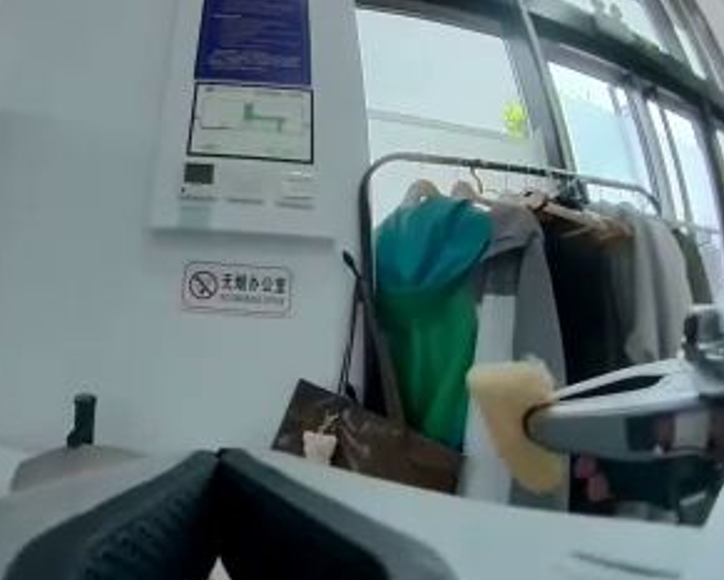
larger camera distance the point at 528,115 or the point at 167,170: point at 528,115
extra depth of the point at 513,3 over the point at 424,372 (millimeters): 758
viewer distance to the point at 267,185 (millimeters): 818
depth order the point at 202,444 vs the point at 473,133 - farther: point at 473,133
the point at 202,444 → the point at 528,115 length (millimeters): 1820
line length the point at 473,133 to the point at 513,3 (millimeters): 778
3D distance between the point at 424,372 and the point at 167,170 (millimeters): 731
